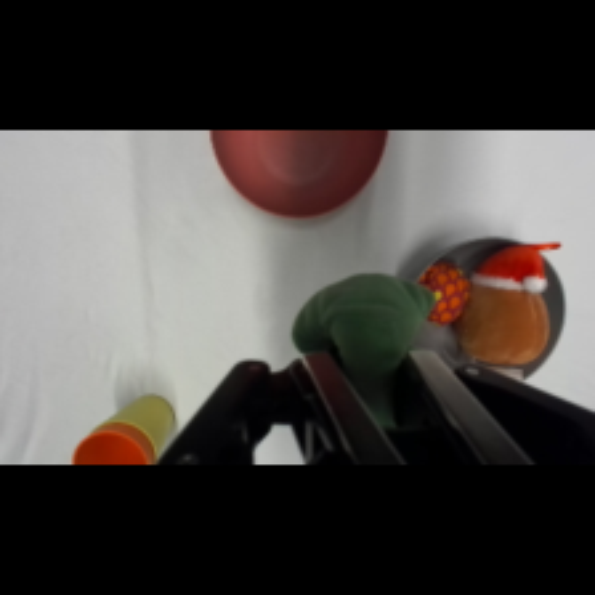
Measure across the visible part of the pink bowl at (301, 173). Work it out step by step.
Physical size: about 15.0 cm
Opposite edges: (227, 173), (373, 173)
Size in the image = 373 - 227 = 146 px
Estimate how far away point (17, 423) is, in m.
0.428
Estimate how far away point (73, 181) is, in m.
0.374
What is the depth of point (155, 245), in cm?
39.0
